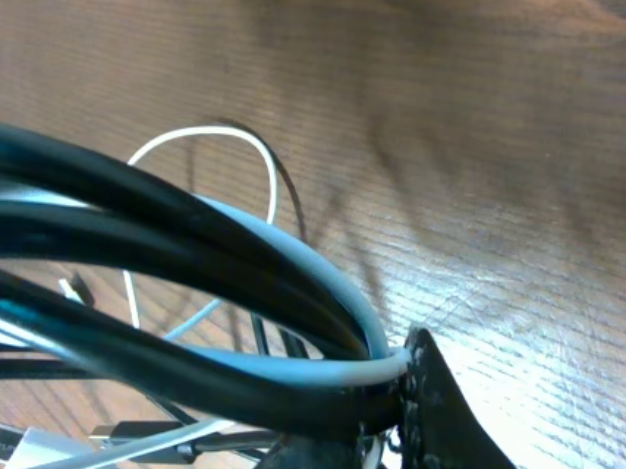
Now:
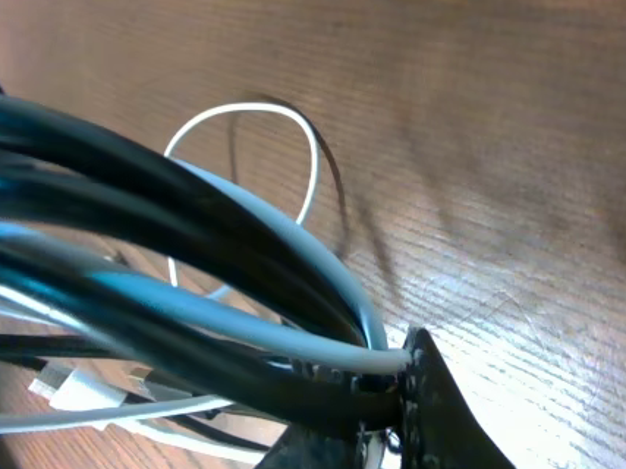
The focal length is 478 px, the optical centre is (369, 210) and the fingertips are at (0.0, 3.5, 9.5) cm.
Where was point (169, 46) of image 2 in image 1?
[119, 62]
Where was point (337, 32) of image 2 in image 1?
[285, 45]
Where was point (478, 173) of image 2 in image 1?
[428, 180]
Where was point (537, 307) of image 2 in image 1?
[488, 308]
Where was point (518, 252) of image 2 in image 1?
[468, 256]
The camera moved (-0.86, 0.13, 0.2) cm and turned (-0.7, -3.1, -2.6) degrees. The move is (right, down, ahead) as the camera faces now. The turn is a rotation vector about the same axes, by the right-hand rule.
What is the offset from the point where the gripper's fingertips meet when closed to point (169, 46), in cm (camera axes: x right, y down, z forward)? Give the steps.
Same point in image 1: (119, 62)
Lens distortion: small, but the point shifts too little to triangulate reliably
Depth ≈ 28.2 cm
Right of the camera ≈ -11.9 cm
Down from the camera ≈ -9.8 cm
Offset = (right, down, depth) - fingertips = (-11.9, -9.8, 28.2) - (0.0, 3.5, 9.5) = (-11.9, -13.3, 18.7) cm
Between the fingers? no
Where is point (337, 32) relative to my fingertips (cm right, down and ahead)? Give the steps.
Same point in image 1: (285, 45)
Lens distortion: small, but the point shifts too little to triangulate reliably
Depth ≈ 21.8 cm
Right of the camera = (x - centre x) × depth / focal length = (337 - 369) × 21.8 / 478 = -1.5 cm
Down from the camera = (y - centre y) × depth / focal length = (32 - 210) × 21.8 / 478 = -8.1 cm
Offset = (right, down, depth) - fingertips = (-1.5, -8.1, 21.8) - (0.0, 3.5, 9.5) = (-1.5, -11.6, 12.3) cm
Between the fingers? no
